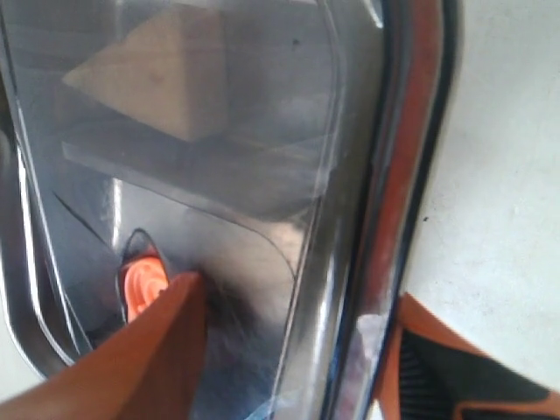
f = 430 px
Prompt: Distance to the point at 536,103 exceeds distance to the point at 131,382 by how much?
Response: 7.8 centimetres, approximately.

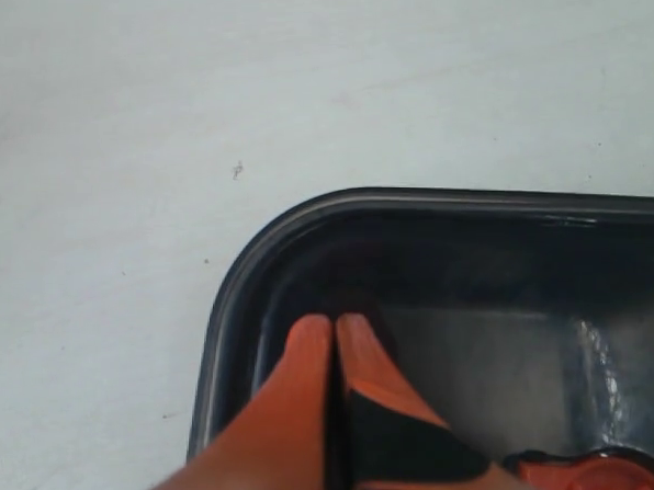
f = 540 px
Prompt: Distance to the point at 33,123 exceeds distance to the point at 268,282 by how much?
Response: 7.9 centimetres, approximately.

